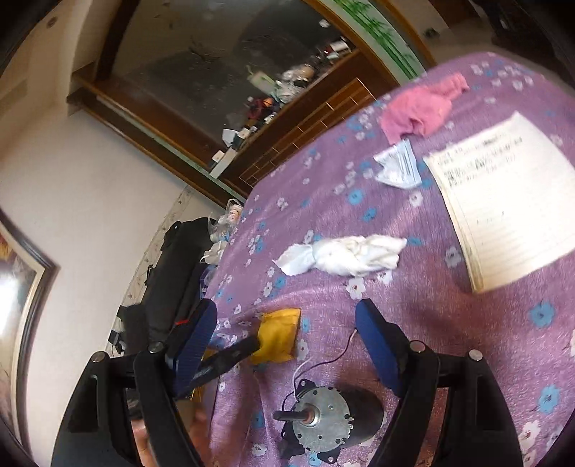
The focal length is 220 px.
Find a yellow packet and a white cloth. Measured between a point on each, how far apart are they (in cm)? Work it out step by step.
Yellow packet: at (277, 338), depth ≈ 26.7 cm
White cloth: at (345, 255), depth ≈ 23.6 cm
Difference across the image ≈ 13.4 cm
Depth difference = 26.7 − 23.6 = 3.1 cm
Total distance = √(difference across the image² + depth difference²) = √(13.4² + 3.1²) = 13.8 cm
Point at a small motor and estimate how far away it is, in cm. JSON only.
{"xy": [323, 420], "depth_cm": 12.0}
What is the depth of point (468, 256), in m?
0.14
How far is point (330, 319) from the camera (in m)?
0.24
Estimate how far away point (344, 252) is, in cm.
23.8
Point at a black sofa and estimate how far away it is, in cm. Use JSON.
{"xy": [173, 273], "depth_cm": 128.7}
